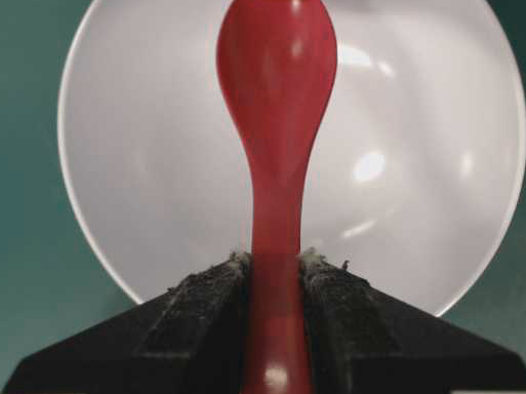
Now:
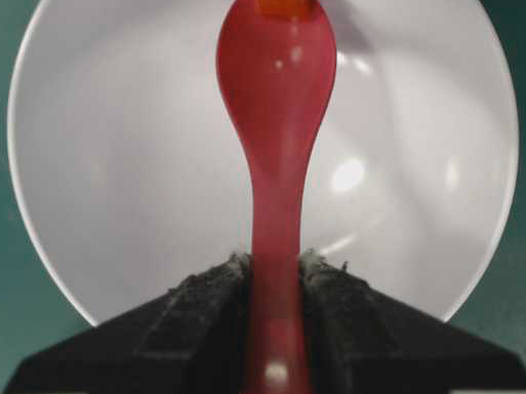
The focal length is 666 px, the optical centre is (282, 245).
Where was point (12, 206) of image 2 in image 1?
[57, 192]
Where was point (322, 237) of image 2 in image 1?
[345, 220]
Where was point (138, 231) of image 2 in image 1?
[176, 217]
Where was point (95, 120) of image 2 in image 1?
[135, 116]
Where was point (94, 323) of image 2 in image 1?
[139, 303]
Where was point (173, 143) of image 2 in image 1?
[206, 134]
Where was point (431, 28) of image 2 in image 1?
[446, 27]
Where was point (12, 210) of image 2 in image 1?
[57, 196]
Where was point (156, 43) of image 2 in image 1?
[189, 42]
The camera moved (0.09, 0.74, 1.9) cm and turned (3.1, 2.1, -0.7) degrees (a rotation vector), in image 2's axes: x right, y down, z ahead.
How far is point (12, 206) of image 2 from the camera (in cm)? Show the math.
In image 1: (57, 192)
Lens distortion: small
Corrected for the turn = (57, 192) rotated by (-3.1, -2.1, 0.7) degrees = (31, 225)
Parallax in x = 31 − 12 = 19 px
Pixels from centre = 31 − 282 = -251 px
Depth = (focal length × move right − pixels from centre × move ahead) ÷ parallax = (666 × 0.09 − (-251) × 1.9) ÷ 19 = (59.94 − (-476.9)) ÷ 19 = 536.84 ÷ 19 = 28.3 cm
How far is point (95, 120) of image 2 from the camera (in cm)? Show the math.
In image 1: (135, 116)
Lens distortion: small
Corrected for the turn = (135, 116) rotated by (-3.1, -2.1, 0.7) degrees = (112, 150)
Parallax in y = 150 − 120 = 30 px
Pixels from centre = 150 − 245 = -95 px
Depth = (focal length × move down − pixels from centre × move ahead) ÷ parallax = (666 × 0.74 − (-95) × 1.9) ÷ 30 = (492.84 − (-180.5)) ÷ 30 = 673.34 ÷ 30 = 22.4 cm
